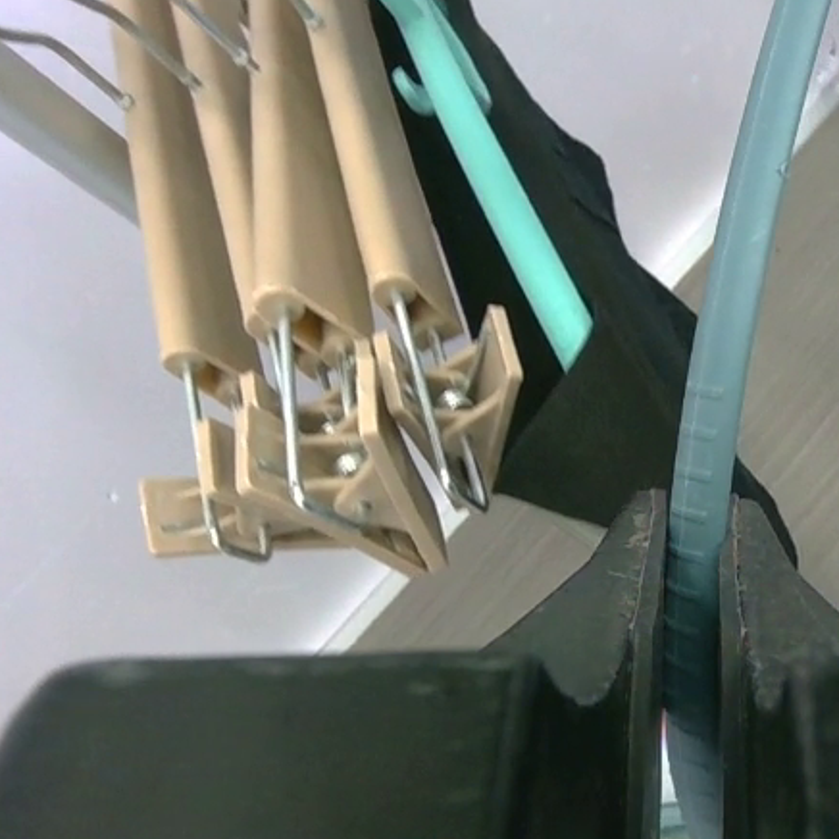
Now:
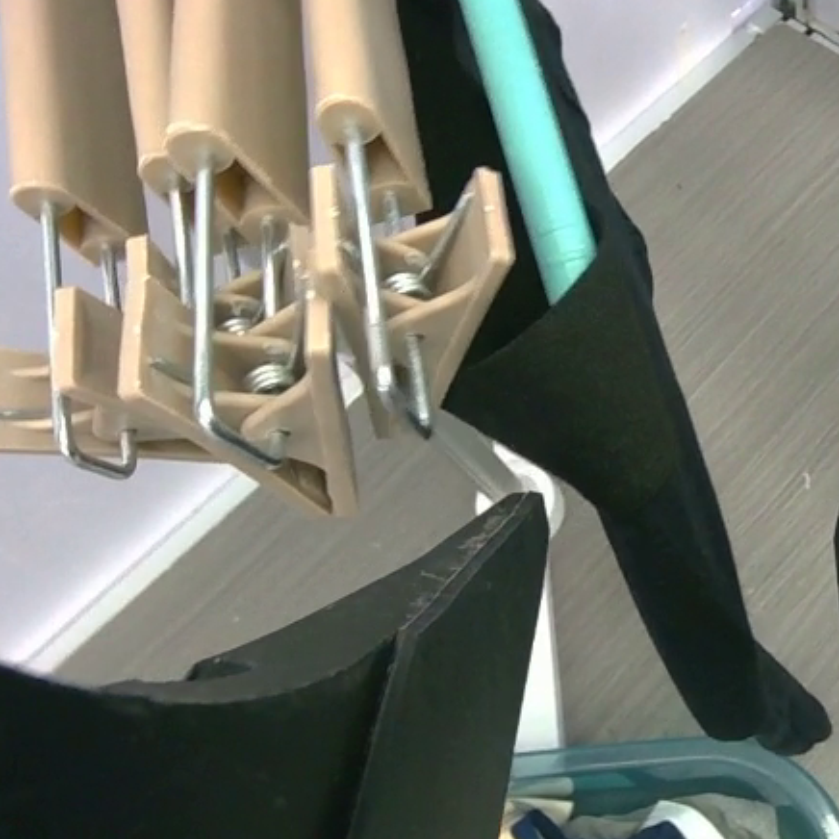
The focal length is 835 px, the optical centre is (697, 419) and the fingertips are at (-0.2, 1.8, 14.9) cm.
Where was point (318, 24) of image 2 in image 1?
[361, 218]
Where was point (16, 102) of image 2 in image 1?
[157, 292]
